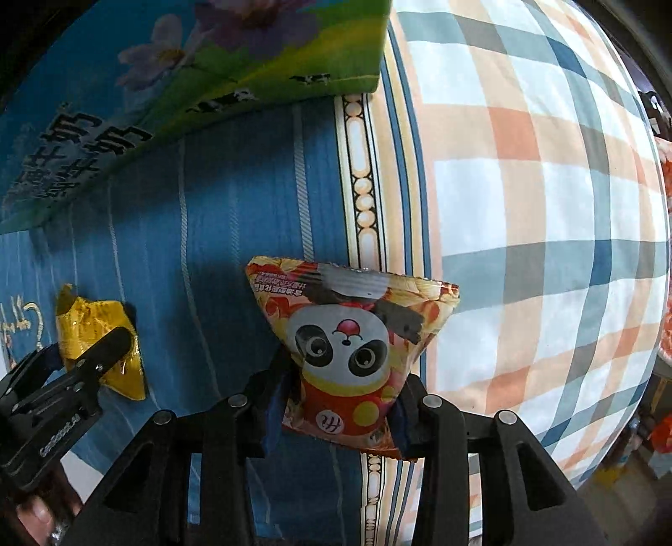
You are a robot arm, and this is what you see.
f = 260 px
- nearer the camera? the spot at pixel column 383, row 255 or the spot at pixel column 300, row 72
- The spot at pixel column 300, row 72.
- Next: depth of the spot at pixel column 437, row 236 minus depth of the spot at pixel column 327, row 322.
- 3.1 cm.
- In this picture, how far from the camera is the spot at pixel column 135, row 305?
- 12.6 cm.
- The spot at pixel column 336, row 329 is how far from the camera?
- 7.7 cm.
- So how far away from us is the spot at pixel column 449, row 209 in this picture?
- 10.6 cm.
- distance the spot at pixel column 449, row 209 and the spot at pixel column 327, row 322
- 7.6 cm.
